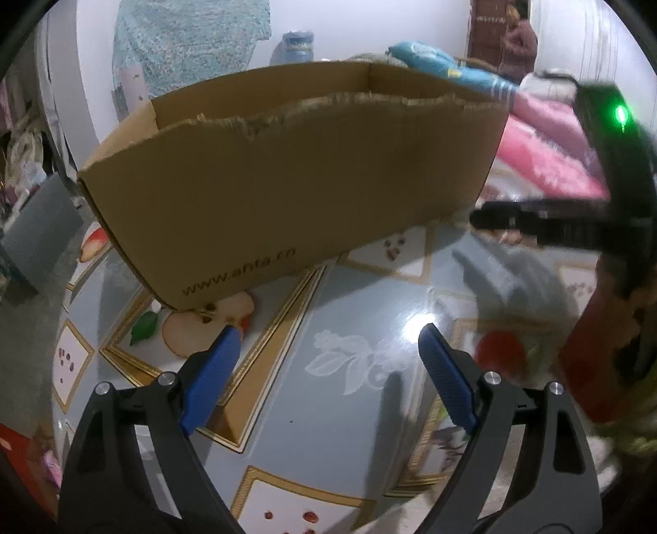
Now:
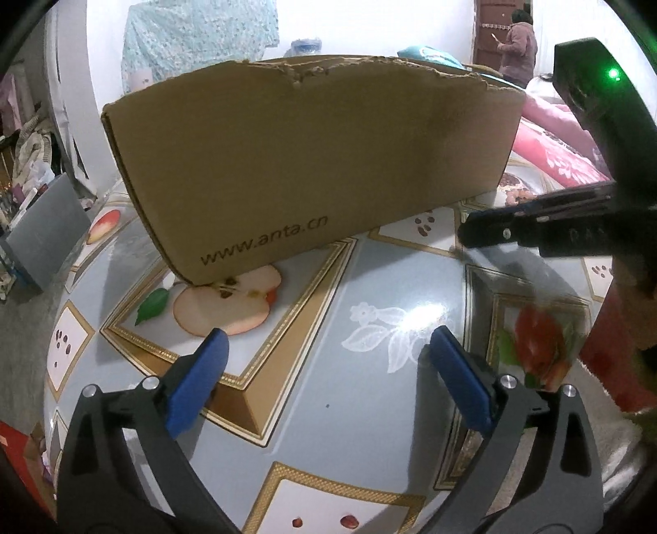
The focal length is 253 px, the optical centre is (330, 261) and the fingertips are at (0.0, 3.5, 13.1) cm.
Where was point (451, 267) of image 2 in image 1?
[415, 292]
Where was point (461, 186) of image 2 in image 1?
[437, 203]
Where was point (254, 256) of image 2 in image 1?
[230, 285]
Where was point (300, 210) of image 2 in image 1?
[268, 245]
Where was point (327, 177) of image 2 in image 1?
[291, 214]
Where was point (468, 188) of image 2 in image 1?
[445, 204]
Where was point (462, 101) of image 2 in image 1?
[435, 126]
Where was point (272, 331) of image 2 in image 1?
[246, 355]
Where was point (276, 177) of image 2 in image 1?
[241, 219]
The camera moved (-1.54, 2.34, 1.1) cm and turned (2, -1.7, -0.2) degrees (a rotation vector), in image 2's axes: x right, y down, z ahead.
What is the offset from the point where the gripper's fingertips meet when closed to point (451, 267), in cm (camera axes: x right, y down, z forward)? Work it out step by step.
In image 1: (415, 292)
Lens distortion: small
Corrected for the turn = (415, 292) rotated by (-2, 1.7, 0.2) degrees = (424, 302)
Disparity in y = 302 - 267 = 35 px
Pixels from centre = 302 - 261 = 41 px
Depth = (focal length * move down - pixels from centre * move ahead) / disparity = (253 * 2.34 - 41 * 1.1) / 35 = (592.02 - 45.1) / 35 = 546.92 / 35 = 15.6 cm
Right of the camera ≈ 8.1 cm
Down from the camera ≈ 0.4 cm
Offset = (right, down, depth) - fingertips = (8.1, 0.4, 15.6) - (0.0, 3.5, 13.1) = (8.1, -3.1, 2.5) cm
Between the fingers? no
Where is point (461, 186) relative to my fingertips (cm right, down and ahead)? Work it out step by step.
In image 1: (437, 203)
Lens distortion: too large to triangulate
Estimated depth ≈ 18.6 cm
Right of the camera ≈ 11.1 cm
Down from the camera ≈ -6.4 cm
Offset = (right, down, depth) - fingertips = (11.1, -6.4, 18.6) - (0.0, 3.5, 13.1) = (11.1, -9.9, 5.5) cm
Between the fingers? no
